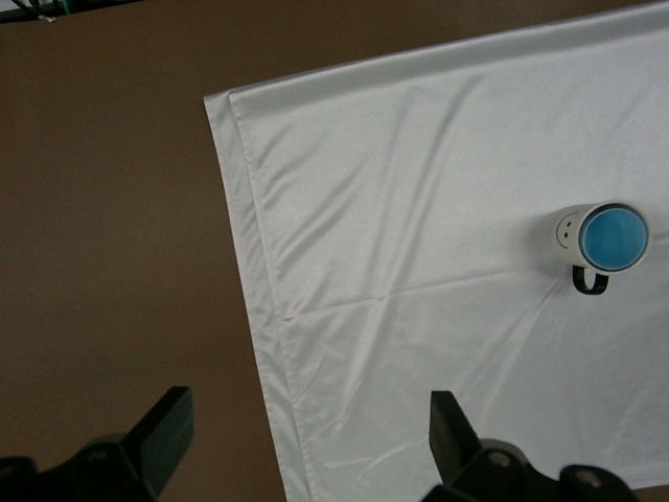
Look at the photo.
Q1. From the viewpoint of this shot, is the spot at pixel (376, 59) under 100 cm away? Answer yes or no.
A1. Yes

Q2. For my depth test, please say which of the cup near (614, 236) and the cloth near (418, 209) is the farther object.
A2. The cloth

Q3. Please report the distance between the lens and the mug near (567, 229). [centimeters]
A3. 53 cm

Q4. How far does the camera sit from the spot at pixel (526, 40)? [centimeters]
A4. 56 cm

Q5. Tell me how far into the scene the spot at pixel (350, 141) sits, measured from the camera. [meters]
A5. 0.59 m

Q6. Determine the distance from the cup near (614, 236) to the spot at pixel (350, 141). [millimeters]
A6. 368 mm

